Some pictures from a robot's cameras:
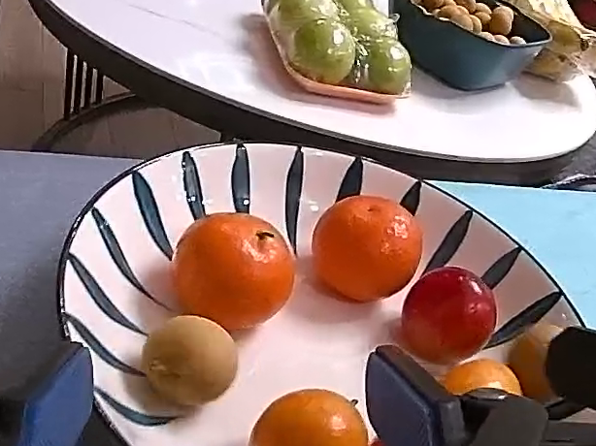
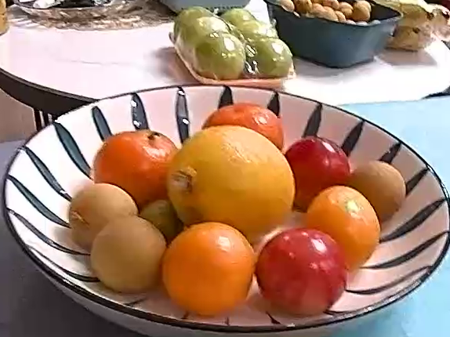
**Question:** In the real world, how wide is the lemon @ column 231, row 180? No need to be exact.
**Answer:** 5 centimeters

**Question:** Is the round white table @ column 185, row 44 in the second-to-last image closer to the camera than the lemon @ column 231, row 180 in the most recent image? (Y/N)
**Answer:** N

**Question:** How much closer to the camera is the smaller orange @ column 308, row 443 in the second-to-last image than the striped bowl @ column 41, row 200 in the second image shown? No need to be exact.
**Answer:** 5 centimeters

